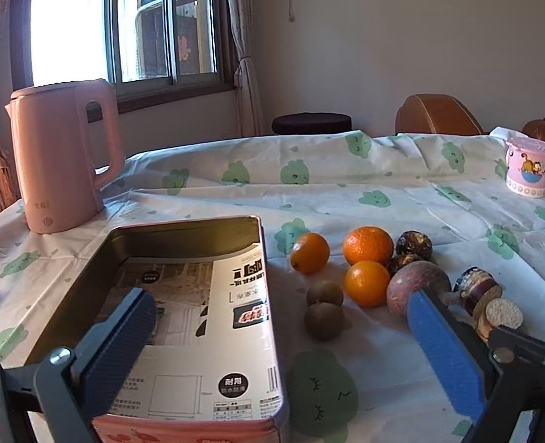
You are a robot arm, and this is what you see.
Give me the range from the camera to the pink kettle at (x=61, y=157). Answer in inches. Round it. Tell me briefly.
The camera is 14 inches from the pink kettle at (x=61, y=157).

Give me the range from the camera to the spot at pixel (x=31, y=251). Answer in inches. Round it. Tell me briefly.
The camera is 13 inches from the spot at pixel (x=31, y=251).

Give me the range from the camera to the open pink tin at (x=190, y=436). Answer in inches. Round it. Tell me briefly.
The camera is 4 inches from the open pink tin at (x=190, y=436).

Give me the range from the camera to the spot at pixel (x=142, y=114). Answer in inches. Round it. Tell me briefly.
The camera is 56 inches from the spot at pixel (x=142, y=114).

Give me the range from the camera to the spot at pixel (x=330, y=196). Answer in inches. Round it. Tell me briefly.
The camera is 17 inches from the spot at pixel (x=330, y=196).

